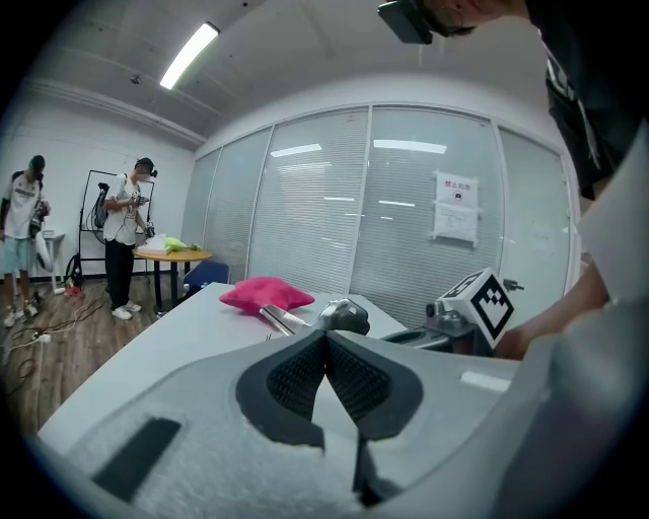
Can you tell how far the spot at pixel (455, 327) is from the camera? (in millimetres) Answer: 126 millimeters
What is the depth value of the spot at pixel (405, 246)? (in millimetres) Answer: 1006 millimeters
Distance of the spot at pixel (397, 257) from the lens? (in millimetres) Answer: 1027 millimeters
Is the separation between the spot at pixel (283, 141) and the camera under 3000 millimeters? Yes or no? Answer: yes
